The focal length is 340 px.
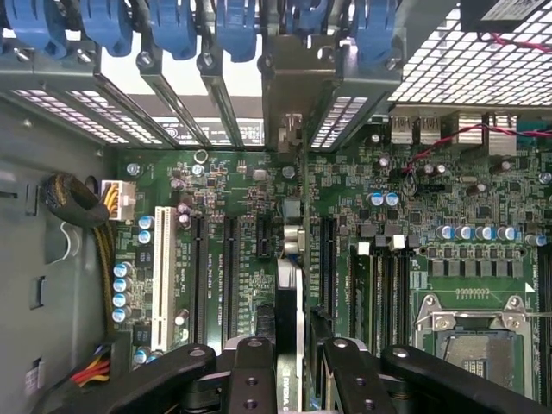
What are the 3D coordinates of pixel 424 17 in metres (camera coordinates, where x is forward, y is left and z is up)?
(0.110, -0.049, 0.063)

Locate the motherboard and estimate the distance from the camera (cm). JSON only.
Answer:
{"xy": [448, 190], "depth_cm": 22.2}

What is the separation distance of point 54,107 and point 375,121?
16.5cm

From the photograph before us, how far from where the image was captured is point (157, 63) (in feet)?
0.366

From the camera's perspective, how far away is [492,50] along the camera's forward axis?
130 mm

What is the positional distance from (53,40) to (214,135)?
96 millimetres

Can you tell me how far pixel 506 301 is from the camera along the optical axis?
21.8 centimetres

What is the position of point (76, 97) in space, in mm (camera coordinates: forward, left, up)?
(131, 78, 45)

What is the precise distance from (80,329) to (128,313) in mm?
28

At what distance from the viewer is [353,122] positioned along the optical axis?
158 mm

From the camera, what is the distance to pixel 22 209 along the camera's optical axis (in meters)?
0.146

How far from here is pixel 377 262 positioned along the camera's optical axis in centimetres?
21.6

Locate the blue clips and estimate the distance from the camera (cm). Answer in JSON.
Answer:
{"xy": [237, 26], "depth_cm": 10.0}

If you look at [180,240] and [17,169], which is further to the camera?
[180,240]

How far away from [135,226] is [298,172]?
4.32 inches

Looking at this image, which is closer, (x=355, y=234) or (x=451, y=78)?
(x=451, y=78)

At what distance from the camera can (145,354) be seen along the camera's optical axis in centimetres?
20.8

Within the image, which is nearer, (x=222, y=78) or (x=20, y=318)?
(x=222, y=78)

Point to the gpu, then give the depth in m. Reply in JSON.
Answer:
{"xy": [293, 293], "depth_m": 0.137}

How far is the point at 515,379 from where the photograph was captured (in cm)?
21.6
